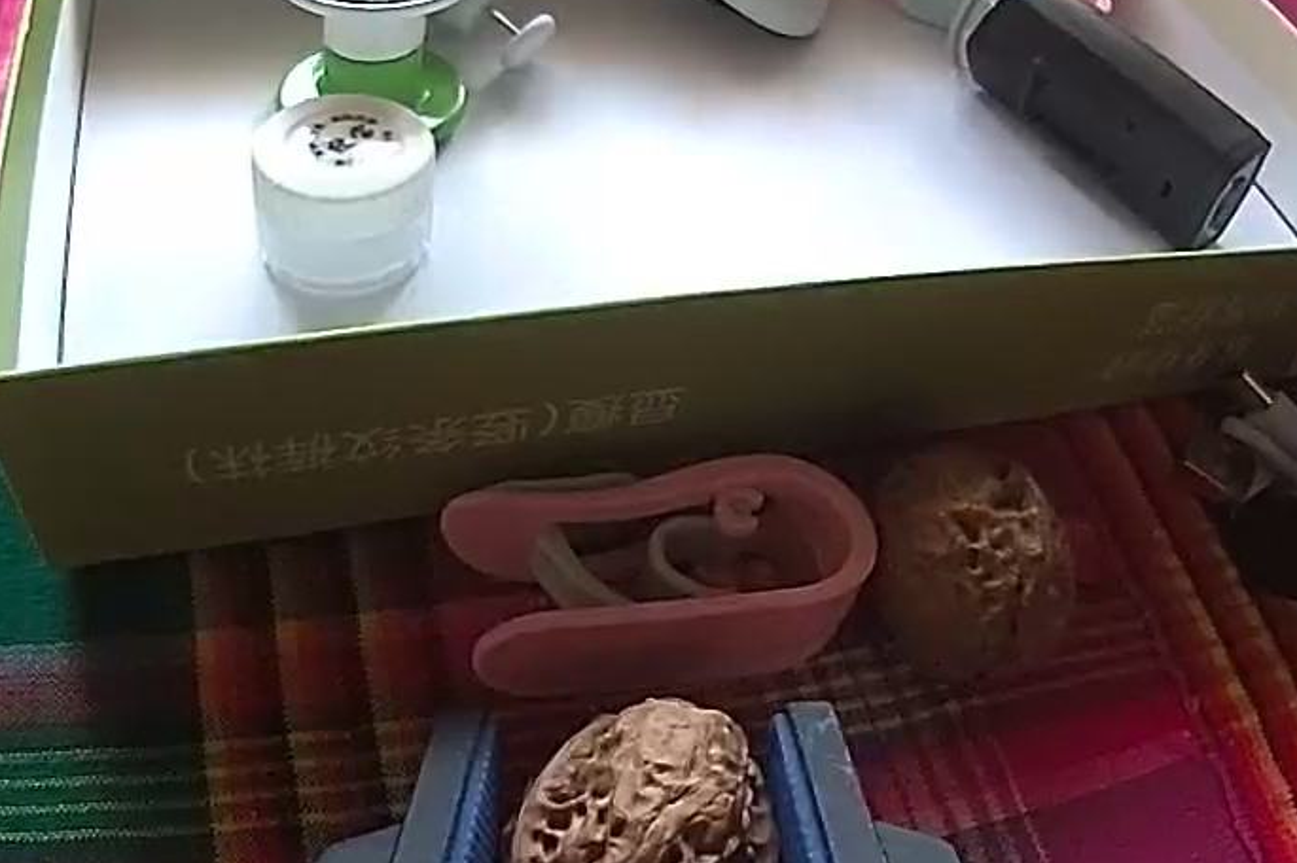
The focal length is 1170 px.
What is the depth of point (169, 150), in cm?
18.2
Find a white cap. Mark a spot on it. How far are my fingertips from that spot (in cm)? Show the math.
Where the fingertips would meet: at (627, 747), depth ≈ 13.1 cm
White cap: at (341, 167), depth ≈ 15.7 cm
Ahead = object depth − fingertip depth = 15.7 − 13.1 = 2.6 cm
Right of the fingertips ≈ -4.0 cm
Down from the fingertips ≈ -7.3 cm
Straight-line distance = √(ahead² + right² + down²) = √(2.6² + (-4.0)² + (-7.3)²) = 8.7 cm
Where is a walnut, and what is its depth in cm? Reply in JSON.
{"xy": [646, 843], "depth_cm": 10.0}
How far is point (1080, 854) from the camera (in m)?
0.132
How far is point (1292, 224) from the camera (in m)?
0.219
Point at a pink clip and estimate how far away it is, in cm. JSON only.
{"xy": [750, 561], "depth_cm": 14.0}
